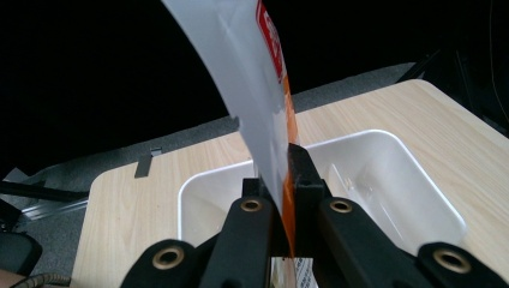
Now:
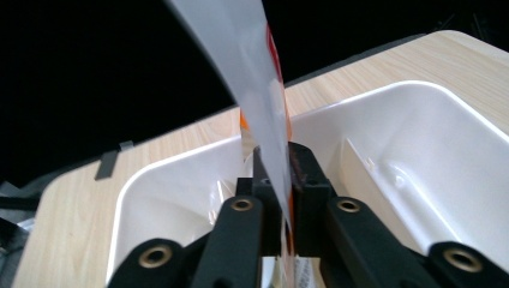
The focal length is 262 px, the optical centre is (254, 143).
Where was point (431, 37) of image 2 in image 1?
[407, 84]
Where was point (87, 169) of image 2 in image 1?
[126, 169]
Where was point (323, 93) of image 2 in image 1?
[320, 122]
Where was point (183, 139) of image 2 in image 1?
[206, 150]
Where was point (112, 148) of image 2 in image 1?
[119, 145]
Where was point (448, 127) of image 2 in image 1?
[398, 163]
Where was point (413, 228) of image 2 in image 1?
hidden
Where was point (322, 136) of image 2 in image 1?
[316, 161]
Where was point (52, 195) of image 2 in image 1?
[99, 187]
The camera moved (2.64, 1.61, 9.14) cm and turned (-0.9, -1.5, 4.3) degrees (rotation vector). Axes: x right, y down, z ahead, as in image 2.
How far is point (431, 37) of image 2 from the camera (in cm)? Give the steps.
Same point in image 1: (407, 84)
Lens distortion: small
Corrected for the turn = (407, 84) rotated by (0.9, 1.5, -4.3) degrees = (412, 67)
Disparity in y = 67 - 37 = 30 px
Pixels from centre = 67 - 143 = -76 px
Depth = (focal length * move down - pixels from centre * move ahead) / disparity = (262 * 1.61 - (-76) * 9.14) / 30 = (421.82 - (-694.64)) / 30 = 1116.46 / 30 = 37.2 cm
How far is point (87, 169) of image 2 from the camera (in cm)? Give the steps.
Same point in image 1: (126, 169)
Lens distortion: small
Corrected for the turn = (126, 169) rotated by (0.9, 1.5, -4.3) degrees = (137, 174)
Disparity in x = 137 - 87 = 50 px
Pixels from centre = 137 - 254 = -117 px
Depth = (focal length * move right - pixels from centre * move ahead) / disparity = (262 * 2.64 - (-117) * 9.14) / 50 = (691.68 - (-1069.38)) / 50 = 1761.06 / 50 = 35.2 cm
